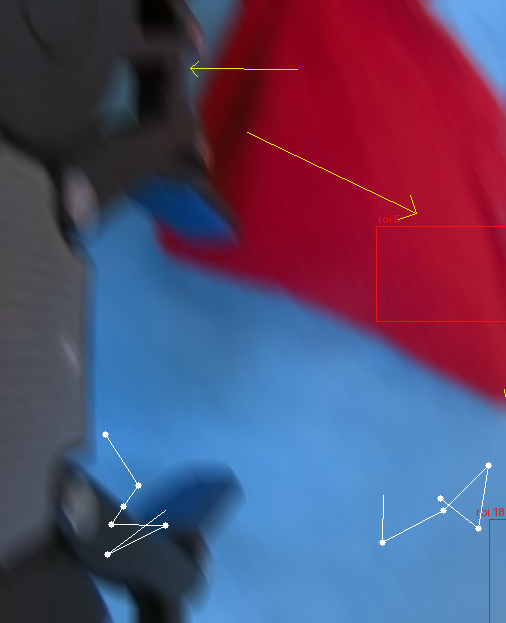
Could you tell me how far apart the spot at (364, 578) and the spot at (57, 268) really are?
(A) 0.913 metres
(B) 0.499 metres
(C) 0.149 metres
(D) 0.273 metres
D

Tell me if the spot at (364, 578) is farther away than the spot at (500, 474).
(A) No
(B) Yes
A

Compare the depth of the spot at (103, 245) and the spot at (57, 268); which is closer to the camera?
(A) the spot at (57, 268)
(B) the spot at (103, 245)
A

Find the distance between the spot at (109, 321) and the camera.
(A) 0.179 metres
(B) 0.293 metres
A

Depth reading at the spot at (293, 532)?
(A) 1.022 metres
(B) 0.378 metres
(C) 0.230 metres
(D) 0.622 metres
C

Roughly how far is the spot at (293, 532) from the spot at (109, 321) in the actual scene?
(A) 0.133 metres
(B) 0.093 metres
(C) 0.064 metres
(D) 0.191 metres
A

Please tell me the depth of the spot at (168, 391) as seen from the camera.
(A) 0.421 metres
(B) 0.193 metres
B

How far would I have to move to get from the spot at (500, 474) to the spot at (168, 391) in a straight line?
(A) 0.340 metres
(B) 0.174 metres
A

